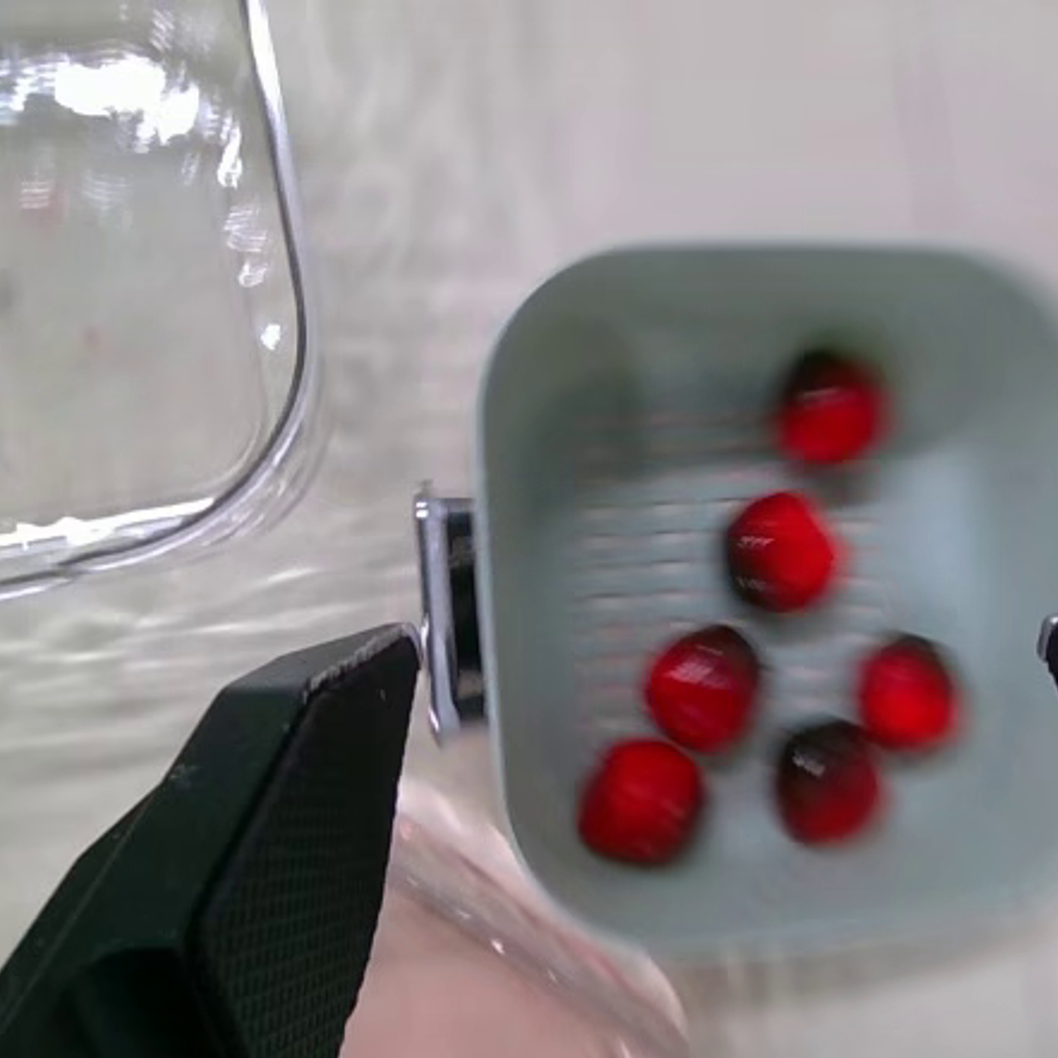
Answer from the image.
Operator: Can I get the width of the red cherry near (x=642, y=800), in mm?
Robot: 27 millimeters
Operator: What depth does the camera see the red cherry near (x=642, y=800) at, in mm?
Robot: 217 millimeters
